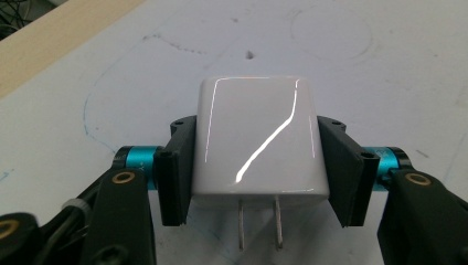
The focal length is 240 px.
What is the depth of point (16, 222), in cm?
5.4
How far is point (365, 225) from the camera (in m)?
0.097
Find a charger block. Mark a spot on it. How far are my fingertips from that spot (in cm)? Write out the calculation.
Where the fingertips would meet: at (255, 146), depth ≈ 11.2 cm
Charger block: at (258, 166), depth ≈ 8.2 cm
Ahead = object depth − fingertip depth = 8.2 − 11.2 = -3.0 cm
Right of the fingertips ≈ -0.2 cm
Down from the fingertips ≈ 0.5 cm
Distance = √(ahead² + right² + down²) = √((-3.0)² + (-0.2)² + 0.5²) = 3.0 cm
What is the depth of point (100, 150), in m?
0.118
